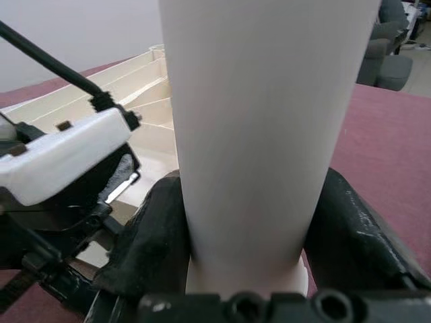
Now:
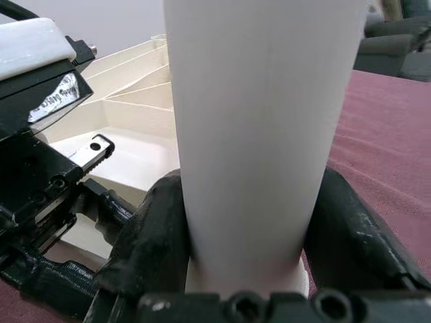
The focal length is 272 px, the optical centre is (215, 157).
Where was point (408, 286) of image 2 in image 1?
on the gripper
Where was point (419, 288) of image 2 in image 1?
on the gripper
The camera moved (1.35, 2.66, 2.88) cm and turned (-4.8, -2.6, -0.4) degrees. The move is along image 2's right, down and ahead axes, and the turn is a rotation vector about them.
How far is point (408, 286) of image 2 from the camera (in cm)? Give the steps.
Same point in image 1: it moves with the camera, so can't triangulate
Depth by eye: about 5.5 cm
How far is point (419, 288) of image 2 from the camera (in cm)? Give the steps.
Same point in image 1: it moves with the camera, so can't triangulate
Depth by eye: about 5.5 cm
